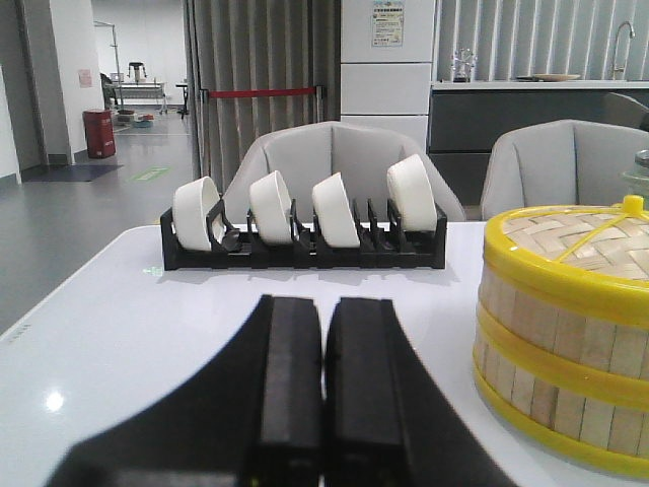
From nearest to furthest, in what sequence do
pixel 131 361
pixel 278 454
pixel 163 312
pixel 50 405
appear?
pixel 278 454 → pixel 50 405 → pixel 131 361 → pixel 163 312

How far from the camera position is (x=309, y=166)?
107.1cm

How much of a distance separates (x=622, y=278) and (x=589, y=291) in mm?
22

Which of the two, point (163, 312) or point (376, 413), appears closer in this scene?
point (376, 413)

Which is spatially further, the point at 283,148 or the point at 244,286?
the point at 283,148

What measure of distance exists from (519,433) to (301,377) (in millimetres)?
370

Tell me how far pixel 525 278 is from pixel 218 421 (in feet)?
1.10

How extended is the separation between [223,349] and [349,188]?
98.9 cm

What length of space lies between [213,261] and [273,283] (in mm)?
103

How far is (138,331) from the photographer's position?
550mm

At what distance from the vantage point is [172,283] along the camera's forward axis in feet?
2.20

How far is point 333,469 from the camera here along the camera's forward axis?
0.08 meters

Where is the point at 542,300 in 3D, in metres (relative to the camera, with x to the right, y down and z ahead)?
(0.155, 0.057, 0.359)

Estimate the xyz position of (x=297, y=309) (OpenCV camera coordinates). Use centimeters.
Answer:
(-0.6, 2.0, 11.1)

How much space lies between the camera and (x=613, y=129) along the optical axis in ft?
3.60

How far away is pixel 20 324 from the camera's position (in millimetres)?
568

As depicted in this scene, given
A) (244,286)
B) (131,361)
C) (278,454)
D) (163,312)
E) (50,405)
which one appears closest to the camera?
(278,454)

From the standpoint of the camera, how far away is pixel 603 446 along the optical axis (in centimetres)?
35.4

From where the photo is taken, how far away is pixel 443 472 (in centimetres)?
7.1

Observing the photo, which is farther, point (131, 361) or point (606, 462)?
point (131, 361)

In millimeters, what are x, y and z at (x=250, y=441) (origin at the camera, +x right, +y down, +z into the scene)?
(-11, 32, 72)

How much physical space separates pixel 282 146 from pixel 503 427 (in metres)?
0.77

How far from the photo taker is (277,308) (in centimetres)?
11.0
